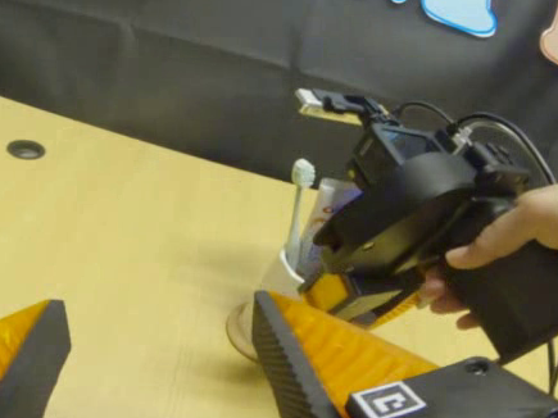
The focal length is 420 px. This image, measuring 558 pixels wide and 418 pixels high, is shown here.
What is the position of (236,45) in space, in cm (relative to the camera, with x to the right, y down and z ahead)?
(-7.5, -36.9, 76.0)

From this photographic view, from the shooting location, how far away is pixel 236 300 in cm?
50.0

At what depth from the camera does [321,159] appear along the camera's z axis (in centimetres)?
91.2

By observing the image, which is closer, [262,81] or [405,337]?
[405,337]

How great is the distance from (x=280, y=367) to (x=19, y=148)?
653 mm

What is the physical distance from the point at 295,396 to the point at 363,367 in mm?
21

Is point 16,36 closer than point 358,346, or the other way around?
point 358,346

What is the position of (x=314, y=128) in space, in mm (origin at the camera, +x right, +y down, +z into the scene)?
(81, -191, 873)

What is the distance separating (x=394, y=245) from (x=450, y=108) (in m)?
0.763

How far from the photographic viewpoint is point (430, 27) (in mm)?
790

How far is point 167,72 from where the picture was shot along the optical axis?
2.525ft

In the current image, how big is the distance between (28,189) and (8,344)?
497 mm

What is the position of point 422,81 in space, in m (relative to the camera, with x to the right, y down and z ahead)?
(0.339, -0.298, 0.851)

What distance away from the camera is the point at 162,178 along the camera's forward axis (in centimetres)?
68.3

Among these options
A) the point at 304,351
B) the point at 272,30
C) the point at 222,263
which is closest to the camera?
the point at 304,351

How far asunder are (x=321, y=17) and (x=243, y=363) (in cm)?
71.8

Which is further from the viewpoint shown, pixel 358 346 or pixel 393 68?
pixel 393 68

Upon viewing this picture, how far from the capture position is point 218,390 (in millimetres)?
375

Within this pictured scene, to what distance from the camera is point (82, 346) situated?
35.0cm

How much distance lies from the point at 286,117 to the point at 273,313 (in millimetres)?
754

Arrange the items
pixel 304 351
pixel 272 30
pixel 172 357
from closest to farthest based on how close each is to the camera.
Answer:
pixel 304 351, pixel 172 357, pixel 272 30

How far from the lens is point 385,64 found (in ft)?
2.699

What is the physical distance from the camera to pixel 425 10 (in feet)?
2.478
